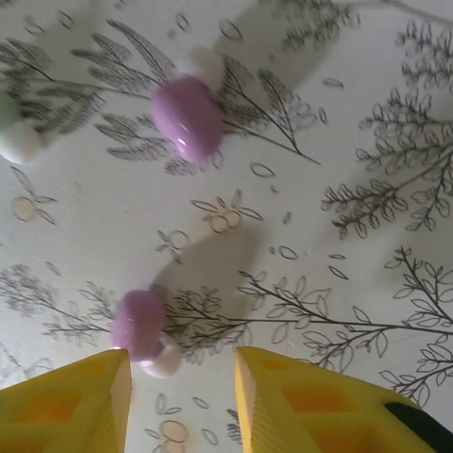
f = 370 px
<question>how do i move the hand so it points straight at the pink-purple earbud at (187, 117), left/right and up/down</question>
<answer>0.0 inches right; 2.3 inches up.</answer>
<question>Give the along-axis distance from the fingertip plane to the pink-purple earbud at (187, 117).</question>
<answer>0.8 inches.</answer>
